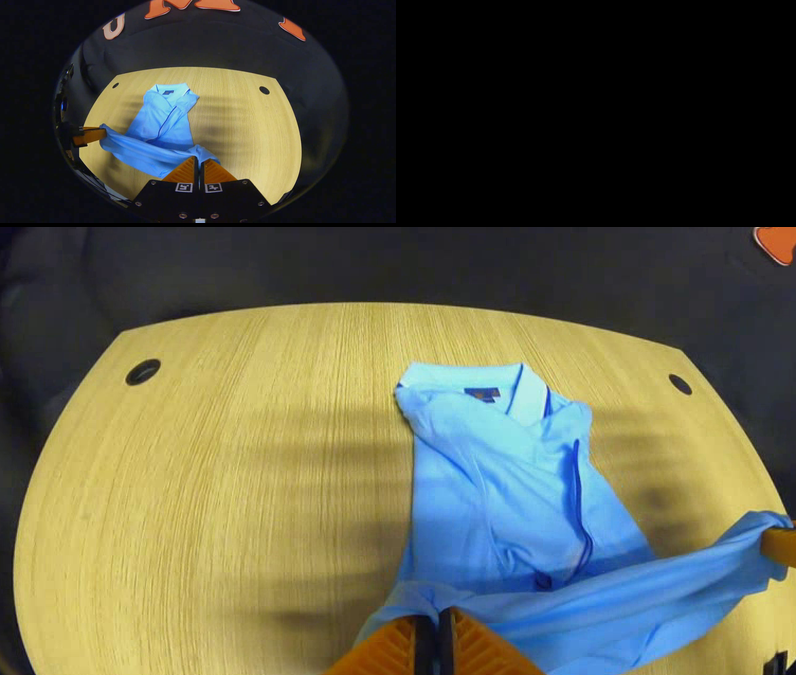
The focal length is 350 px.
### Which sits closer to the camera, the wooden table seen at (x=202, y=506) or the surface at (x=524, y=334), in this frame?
The wooden table seen at (x=202, y=506)

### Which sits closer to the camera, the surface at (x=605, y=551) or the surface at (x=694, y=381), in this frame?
The surface at (x=605, y=551)

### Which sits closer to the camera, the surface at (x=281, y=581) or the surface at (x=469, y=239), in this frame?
The surface at (x=281, y=581)

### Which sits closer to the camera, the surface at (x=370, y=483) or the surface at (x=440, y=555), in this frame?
The surface at (x=440, y=555)

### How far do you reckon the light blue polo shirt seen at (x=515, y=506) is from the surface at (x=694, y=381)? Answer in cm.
About 56.9cm

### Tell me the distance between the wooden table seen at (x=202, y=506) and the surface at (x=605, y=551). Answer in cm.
About 36.2cm

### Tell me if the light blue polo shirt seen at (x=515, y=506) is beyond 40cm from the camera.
Nope

